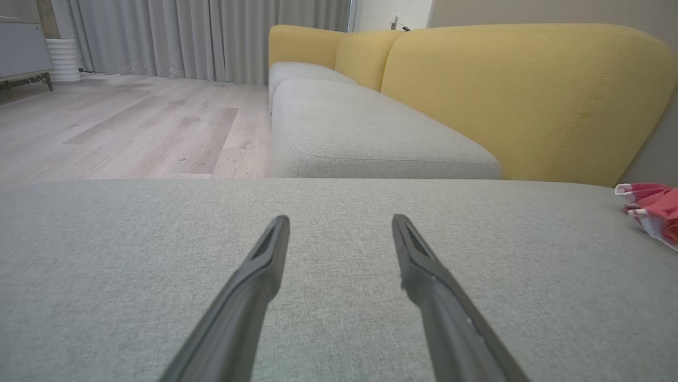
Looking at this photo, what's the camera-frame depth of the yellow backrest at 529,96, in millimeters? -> 644 millimeters
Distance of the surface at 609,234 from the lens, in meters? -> 0.282 meters
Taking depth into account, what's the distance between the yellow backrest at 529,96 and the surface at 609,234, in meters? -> 0.508 meters
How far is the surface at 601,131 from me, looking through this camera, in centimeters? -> 55.7 centimeters
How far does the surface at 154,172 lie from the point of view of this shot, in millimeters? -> 1021 millimeters
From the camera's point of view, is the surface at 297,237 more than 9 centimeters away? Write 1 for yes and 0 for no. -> 1
